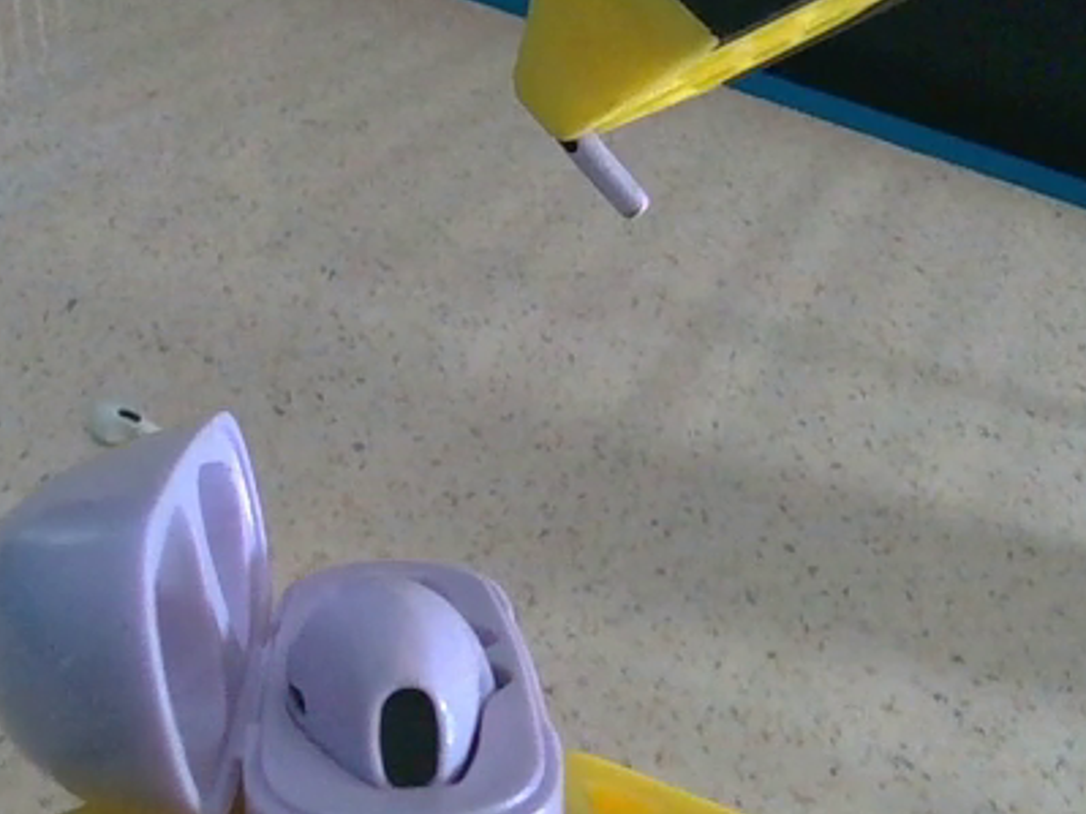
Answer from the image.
Q: The arm sets a ruler down so it separates the seated earbud located at <387, 673> from the lid. Which side of the ruler is the seated earbud located at <387, 673> on in the image, right or left?
A: Right
Q: Suppose a robot drags the lid a little to the right. Relative to the image, is that toward the centre or away from the centre?
A: Toward the centre
